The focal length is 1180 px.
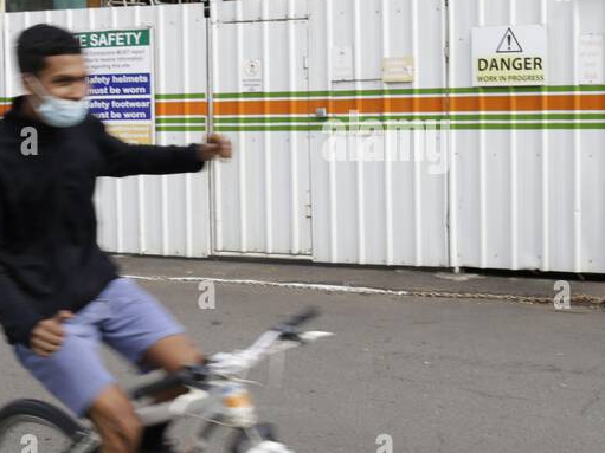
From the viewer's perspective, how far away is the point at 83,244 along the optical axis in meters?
3.97

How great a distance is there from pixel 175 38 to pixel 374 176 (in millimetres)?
2806

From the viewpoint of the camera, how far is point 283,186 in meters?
12.4

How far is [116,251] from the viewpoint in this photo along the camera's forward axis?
538 inches

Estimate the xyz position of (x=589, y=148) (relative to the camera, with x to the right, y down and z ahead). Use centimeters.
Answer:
(266, -73, 1079)

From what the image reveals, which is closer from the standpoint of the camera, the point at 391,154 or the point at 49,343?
the point at 49,343

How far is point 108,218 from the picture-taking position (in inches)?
539

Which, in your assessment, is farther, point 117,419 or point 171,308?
point 171,308

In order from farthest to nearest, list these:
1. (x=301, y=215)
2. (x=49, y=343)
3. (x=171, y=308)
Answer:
(x=301, y=215)
(x=171, y=308)
(x=49, y=343)

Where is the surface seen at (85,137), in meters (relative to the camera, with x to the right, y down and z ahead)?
(-0.72, -0.30, 4.00)

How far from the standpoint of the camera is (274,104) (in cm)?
1238

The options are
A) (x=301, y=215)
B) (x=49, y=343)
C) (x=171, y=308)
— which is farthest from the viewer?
(x=301, y=215)

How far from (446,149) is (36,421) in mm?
7770

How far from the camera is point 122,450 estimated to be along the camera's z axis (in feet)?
12.0

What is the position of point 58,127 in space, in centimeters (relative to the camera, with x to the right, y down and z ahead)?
(-79, -32, 388)

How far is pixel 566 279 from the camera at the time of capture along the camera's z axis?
11115 millimetres

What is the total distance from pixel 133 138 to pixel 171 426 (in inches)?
386

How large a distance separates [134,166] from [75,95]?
0.45 m

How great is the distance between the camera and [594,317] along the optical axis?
30.6 ft

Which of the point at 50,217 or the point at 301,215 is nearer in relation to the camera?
the point at 50,217

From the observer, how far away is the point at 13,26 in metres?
14.0

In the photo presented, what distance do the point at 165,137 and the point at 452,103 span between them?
3.37 m

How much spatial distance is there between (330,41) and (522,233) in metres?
2.77
